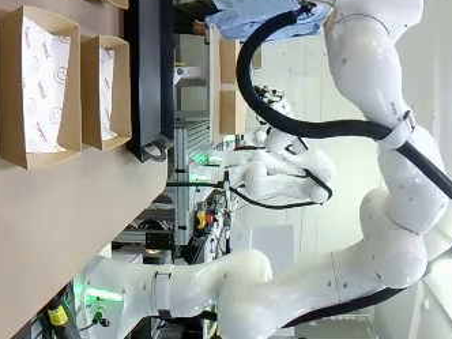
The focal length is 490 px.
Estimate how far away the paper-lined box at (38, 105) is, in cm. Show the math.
Real span ≈ 15.8 cm
Edges: (37, 8), (40, 167)
Span in the image = √((40 - 37)² + (167 - 8)²) = 159 px
Distance = focal length × real span / span in the image = 490 × 15.8 / 159 = 48.7 cm
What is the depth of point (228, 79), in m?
2.595
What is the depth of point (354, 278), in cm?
85.6
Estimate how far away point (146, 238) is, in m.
2.683
